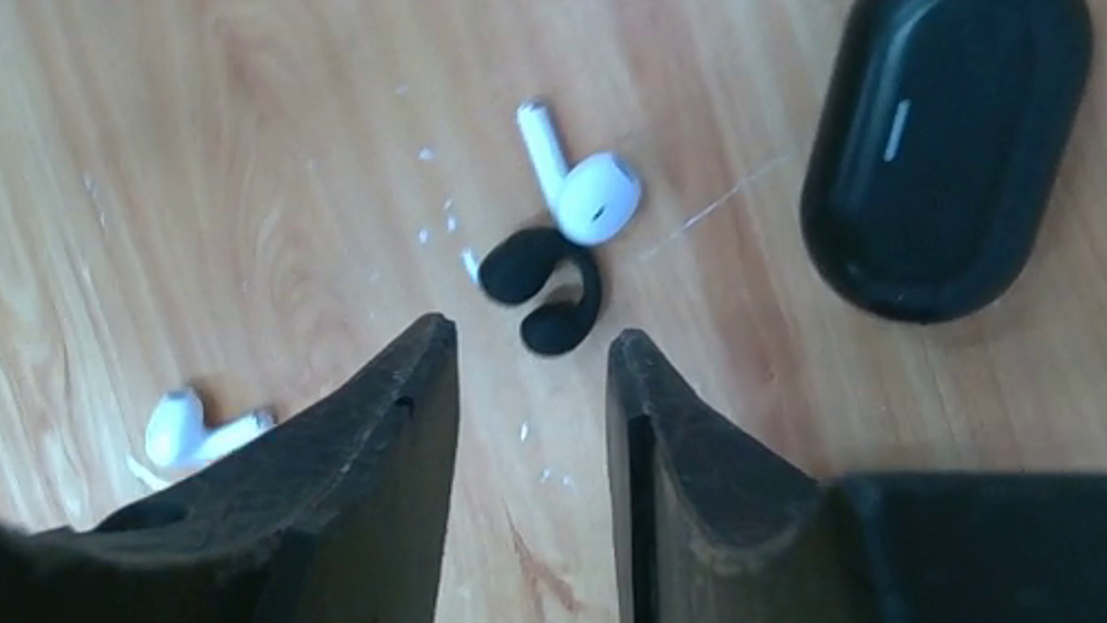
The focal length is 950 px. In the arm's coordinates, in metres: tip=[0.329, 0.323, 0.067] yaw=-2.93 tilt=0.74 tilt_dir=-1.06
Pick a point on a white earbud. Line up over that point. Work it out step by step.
White earbud: at (593, 191)
Spot straight below the gripper: (604, 271)
Error right in the image ≈ 0.000 m
Error up in the image ≈ 0.018 m
Image right, in the arm's axes = (cos(yaw), sin(yaw)) = (cos(-2.93), sin(-2.93)) = (-0.978, -0.210)
Image up, in the arm's axes = (-sin(yaw), cos(yaw)) = (0.210, -0.978)
Move = error right × image right + error up × image up = 0.000 × (-0.978, -0.210) + 0.018 × (0.210, -0.978) = (0.004, -0.018) m
Target = tip + move = (0.329, 0.323) + (0.004, -0.018) = (0.333, 0.305) m
Length of the move = √(0.004² + (-0.018)²) = 0.018 m
Lined up before moving (within 0.02 m)? 0.018 < 0.02, so yes
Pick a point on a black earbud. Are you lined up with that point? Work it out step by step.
Black earbud: at (520, 264)
Spot straight below the gripper: (604, 271)
Error right in the image ≈ -0.016 m
Error up in the image ≈ 0.002 m
Image right, in the arm's axes = (cos(yaw), sin(yaw)) = (cos(-2.93), sin(-2.93)) = (-0.978, -0.210)
Image up, in the arm's axes = (-sin(yaw), cos(yaw)) = (0.210, -0.978)
Move = error right × image right + error up × image up = -0.016 × (-0.978, -0.210) + 0.002 × (0.210, -0.978) = (0.016, 0.001) m
Target = tip + move = (0.329, 0.323) + (0.016, 0.001) = (0.345, 0.324) m
Length of the move = √(0.016² + 0.001²) = 0.016 m
Lined up (within 0.02 m)? 0.016 < 0.02, so yes
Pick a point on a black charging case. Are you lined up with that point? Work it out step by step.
Black charging case: at (964, 58)
Spot straight below the gripper: (604, 271)
Error right in the image ≈ 0.065 m
Error up in the image ≈ 0.043 m
Image right, in the arm's axes = (cos(yaw), sin(yaw)) = (cos(-2.93), sin(-2.93)) = (-0.978, -0.210)
Image up, in the arm's axes = (-sin(yaw), cos(yaw)) = (0.210, -0.978)
Move = error right × image right + error up × image up = 0.065 × (-0.978, -0.210) + 0.043 × (0.210, -0.978) = (-0.055, -0.056) m
Target = tip + move = (0.329, 0.323) + (-0.055, -0.056) = (0.274, 0.267) m
Length of the move = √((-0.055)² + (-0.056)²) = 0.078 m
Lined up (within 0.02 m)? 0.078 ≥ 0.02, so no
